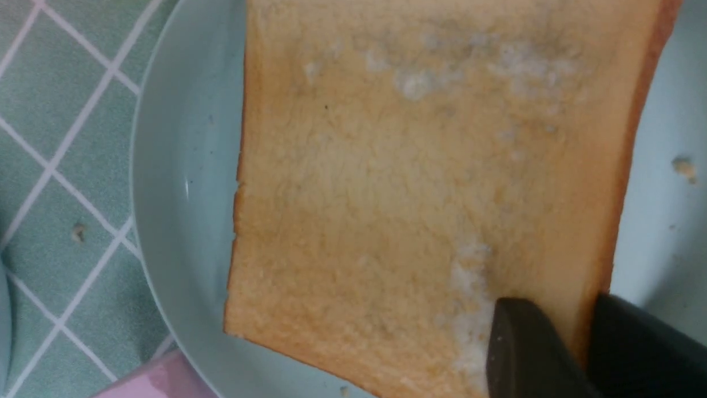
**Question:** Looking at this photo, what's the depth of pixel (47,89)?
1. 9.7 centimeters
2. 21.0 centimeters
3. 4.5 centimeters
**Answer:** 2. 21.0 centimeters

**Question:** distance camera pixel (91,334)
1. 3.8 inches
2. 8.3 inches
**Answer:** 2. 8.3 inches

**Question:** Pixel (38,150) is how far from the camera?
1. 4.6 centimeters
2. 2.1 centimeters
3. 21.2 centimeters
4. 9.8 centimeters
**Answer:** 3. 21.2 centimeters

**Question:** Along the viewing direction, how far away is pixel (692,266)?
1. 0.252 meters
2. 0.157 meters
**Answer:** 2. 0.157 meters

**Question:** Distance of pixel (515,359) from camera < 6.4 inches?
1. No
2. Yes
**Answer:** 2. Yes

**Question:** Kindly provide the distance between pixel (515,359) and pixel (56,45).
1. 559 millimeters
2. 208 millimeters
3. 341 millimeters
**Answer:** 2. 208 millimeters

